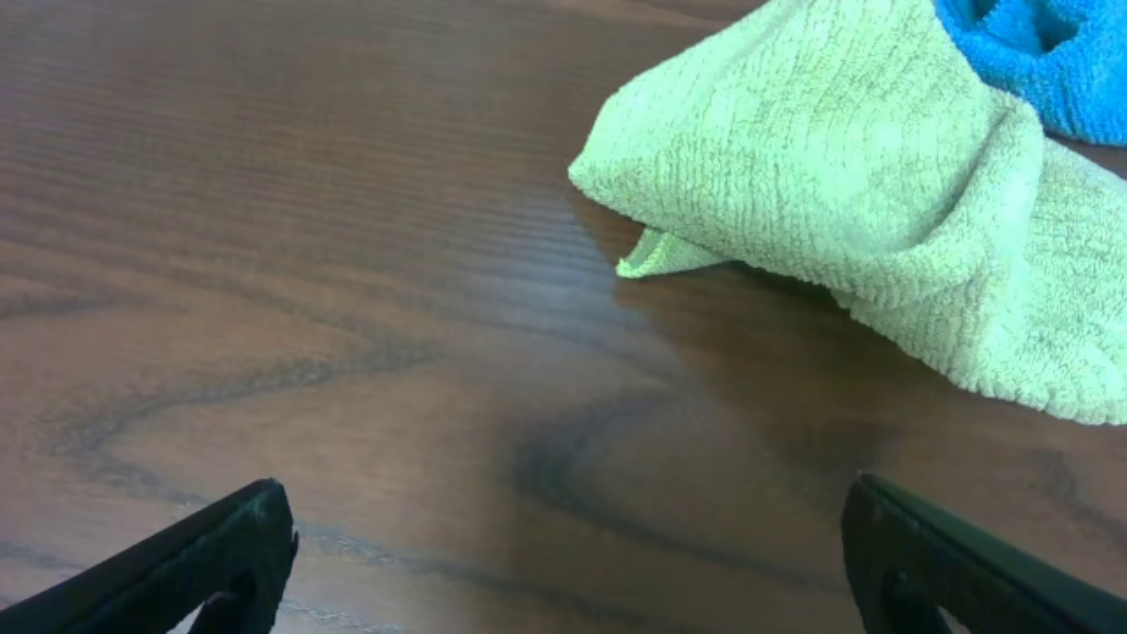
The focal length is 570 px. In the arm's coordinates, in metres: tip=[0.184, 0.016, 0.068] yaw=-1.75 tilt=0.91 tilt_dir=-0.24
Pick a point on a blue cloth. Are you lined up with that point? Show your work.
Blue cloth: pixel (1043, 46)
Going straight down, the gripper lands at: (539, 560)
Error right in the picture ≈ 0.211 m
Error up in the picture ≈ 0.202 m
Picture right, in the arm's axes = (cos(yaw), sin(yaw)) = (cos(-1.75), sin(-1.75)) = (-0.178, -0.984)
Picture up, in the arm's axes = (-sin(yaw), cos(yaw)) = (0.984, -0.178)
Move = error right × picture right + error up × picture up = 0.211 × (-0.178, -0.984) + 0.202 × (0.984, -0.178) = (0.161, -0.244) m
Target = tip + move = (0.184, 0.016) + (0.161, -0.244) = (0.345, -0.228) m
Distance to move = √(0.161² + (-0.244)²) = 0.292 m
Lined up (within 0.02 m)? 0.292 ≥ 0.02, so no
